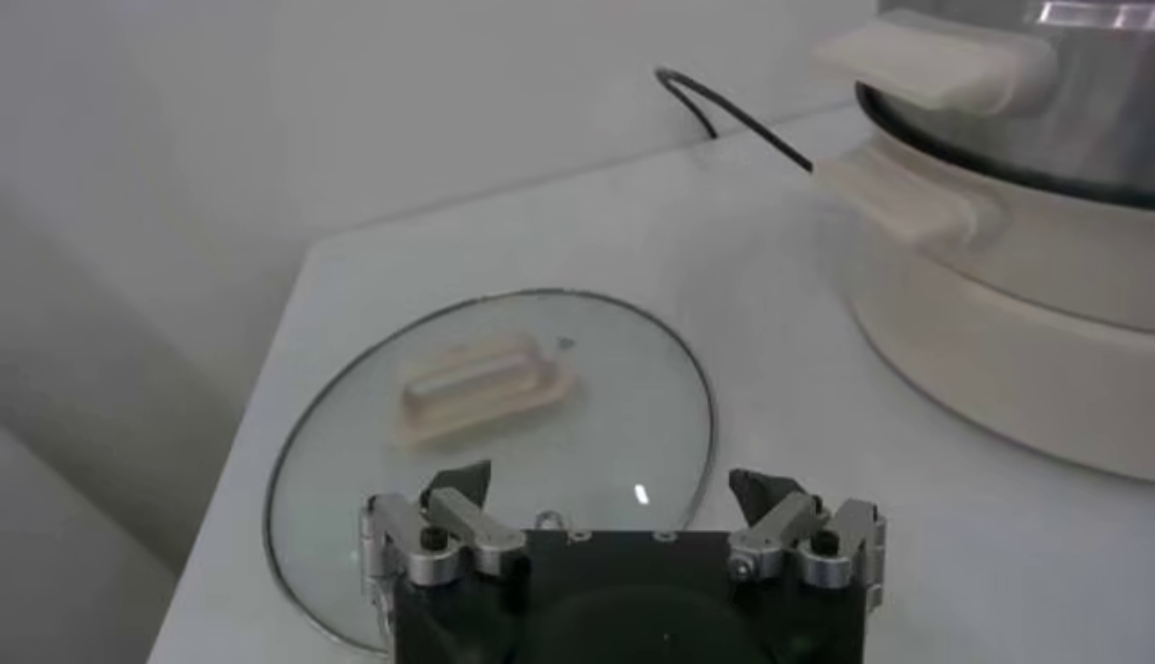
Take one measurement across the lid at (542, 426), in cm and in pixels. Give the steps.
True size ~ 28.2 cm
Endpoints: (265, 537), (697, 364)
Size in pixels = sqrt((697 - 265)**2 + (537 - 364)**2) = 465 px
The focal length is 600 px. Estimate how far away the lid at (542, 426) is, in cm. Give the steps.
Distance = focal length * true size / size in pixels = 600 * 28.2 / 465 = 36.4 cm
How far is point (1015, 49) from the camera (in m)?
0.210
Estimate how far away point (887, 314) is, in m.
0.349
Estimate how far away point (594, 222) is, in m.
0.561
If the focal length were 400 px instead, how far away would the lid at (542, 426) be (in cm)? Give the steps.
Distance = focal length * true size / size in pixels = 400 * 28.2 / 465 = 24.3 cm
